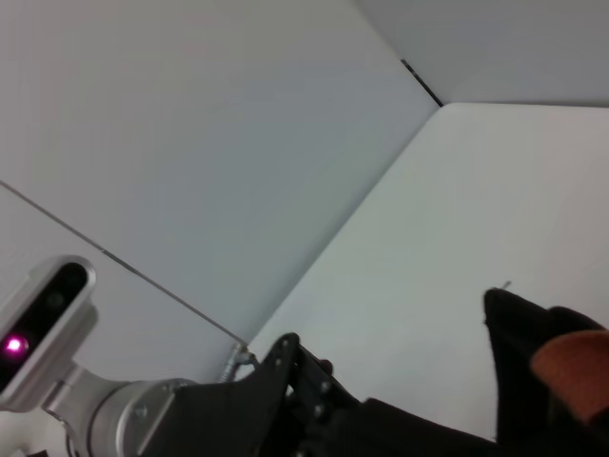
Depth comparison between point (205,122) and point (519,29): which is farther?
Point (205,122).
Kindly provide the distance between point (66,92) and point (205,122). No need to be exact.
15 cm.
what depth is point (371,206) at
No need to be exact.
72 cm.
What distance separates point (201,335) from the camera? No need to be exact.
71 cm.
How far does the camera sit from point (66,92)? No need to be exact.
59 cm.
